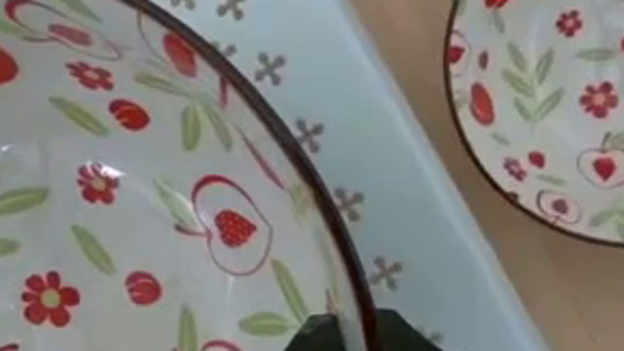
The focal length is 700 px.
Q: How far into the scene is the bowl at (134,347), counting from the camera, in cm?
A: Roughly 13.0cm from the viewpoint.
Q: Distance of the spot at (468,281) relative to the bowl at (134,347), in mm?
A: 64mm or so.
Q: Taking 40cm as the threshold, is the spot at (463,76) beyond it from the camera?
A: no
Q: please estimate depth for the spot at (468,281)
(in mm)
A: Depth: 128mm.
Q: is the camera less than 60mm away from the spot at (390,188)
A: no
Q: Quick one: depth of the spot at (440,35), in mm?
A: About 281mm.
